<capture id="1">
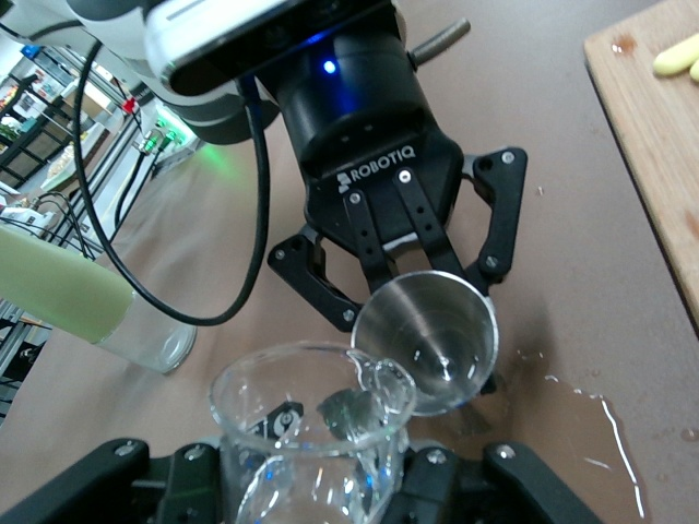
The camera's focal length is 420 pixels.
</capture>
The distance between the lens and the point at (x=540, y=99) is 37.1 centimeters.
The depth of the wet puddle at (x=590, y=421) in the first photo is 21.7 centimeters.
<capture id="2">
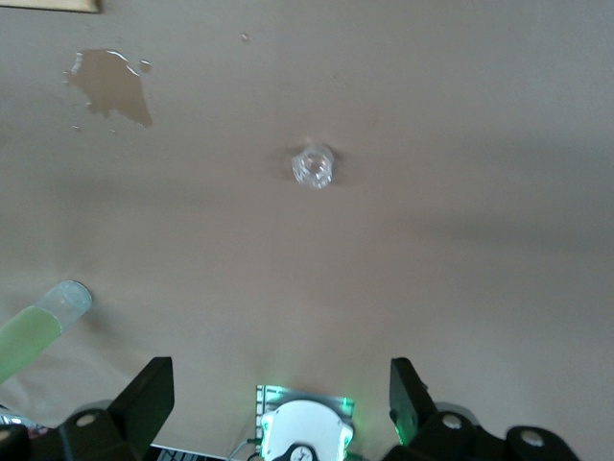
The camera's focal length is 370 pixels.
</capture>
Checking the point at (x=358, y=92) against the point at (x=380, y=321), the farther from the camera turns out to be the point at (x=380, y=321).
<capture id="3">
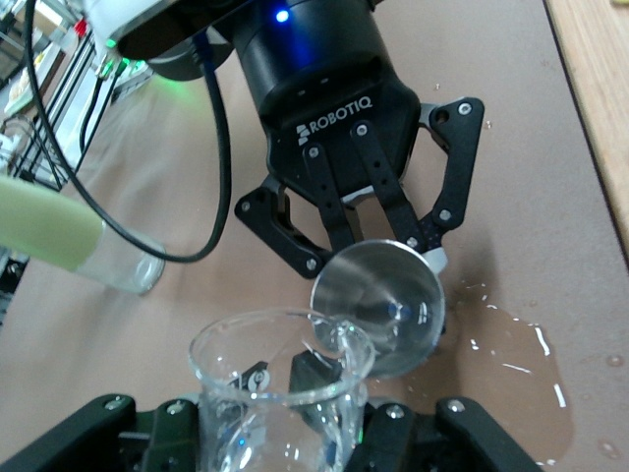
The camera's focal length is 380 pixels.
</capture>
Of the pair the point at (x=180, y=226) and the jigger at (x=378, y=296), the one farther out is the point at (x=180, y=226).
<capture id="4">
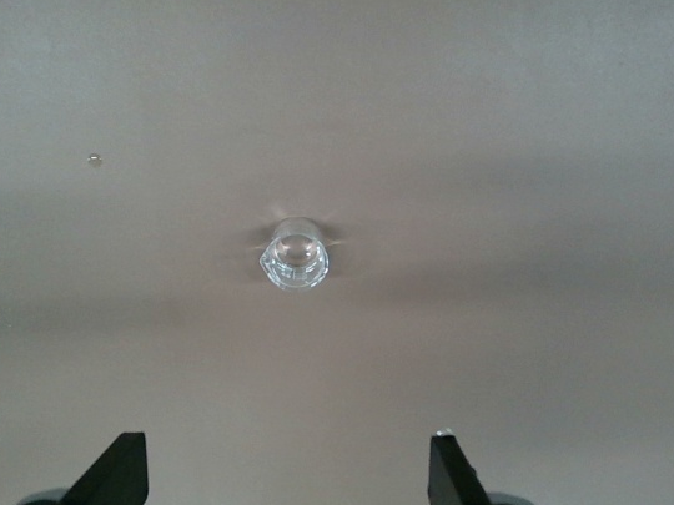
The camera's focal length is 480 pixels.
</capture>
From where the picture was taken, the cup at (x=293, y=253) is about 42.5 centimeters away.
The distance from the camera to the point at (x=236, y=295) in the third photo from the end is 65.4 centimeters.
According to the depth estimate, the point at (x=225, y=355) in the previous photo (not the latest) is 14.3 centimeters from the camera.
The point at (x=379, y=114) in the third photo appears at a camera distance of 18.0 centimeters.
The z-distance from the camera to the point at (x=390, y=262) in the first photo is 20.2 centimeters.
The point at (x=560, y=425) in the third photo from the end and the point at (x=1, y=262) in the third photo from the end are 109.5 centimeters apart.
